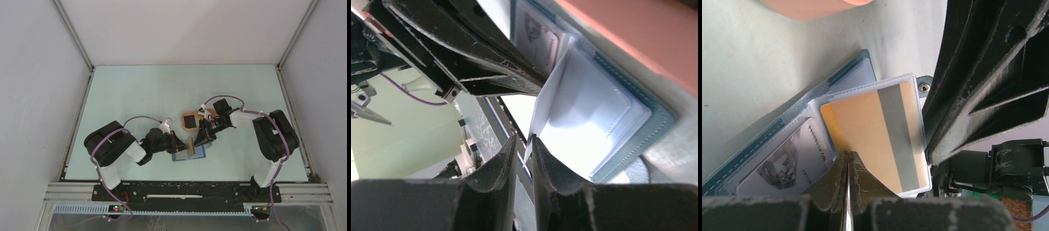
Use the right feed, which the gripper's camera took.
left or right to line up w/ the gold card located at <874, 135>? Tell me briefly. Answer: From what I can see, right.
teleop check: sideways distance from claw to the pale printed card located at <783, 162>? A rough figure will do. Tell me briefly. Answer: Something like 3 centimeters to the left.
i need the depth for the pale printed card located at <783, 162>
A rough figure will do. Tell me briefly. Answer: 11 centimeters from the camera.
